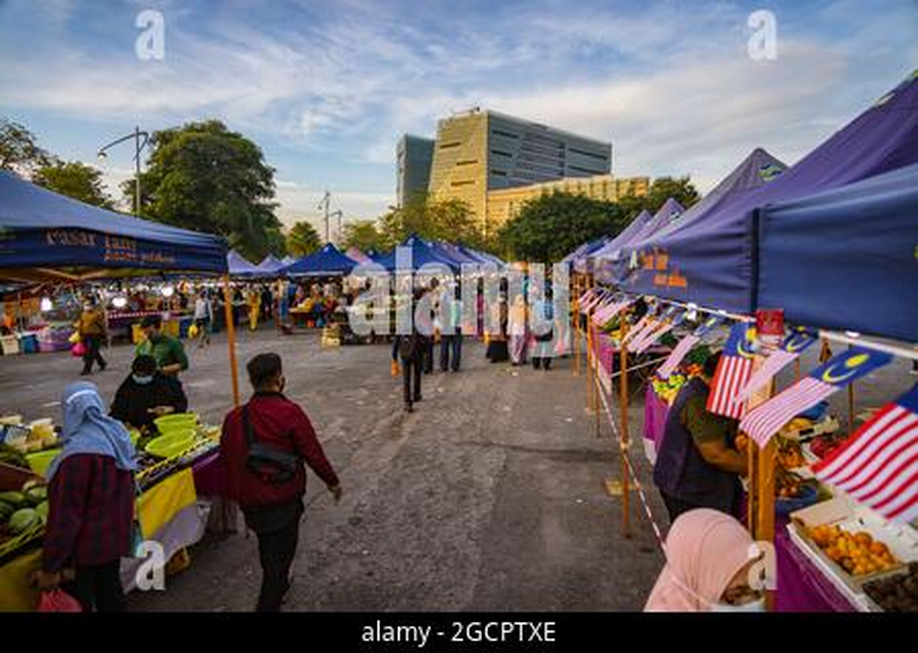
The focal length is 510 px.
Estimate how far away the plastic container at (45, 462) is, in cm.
427.3
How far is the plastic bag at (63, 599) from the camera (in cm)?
282.0
